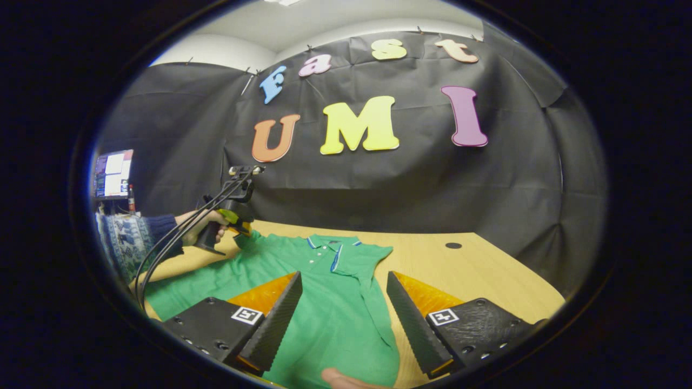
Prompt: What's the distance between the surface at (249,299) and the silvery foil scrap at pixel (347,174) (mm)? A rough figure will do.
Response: Not visible.

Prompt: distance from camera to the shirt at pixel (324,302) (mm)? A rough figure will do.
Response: Roughly 248 millimetres.

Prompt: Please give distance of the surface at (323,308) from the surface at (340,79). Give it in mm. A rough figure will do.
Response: Roughly 1017 millimetres.

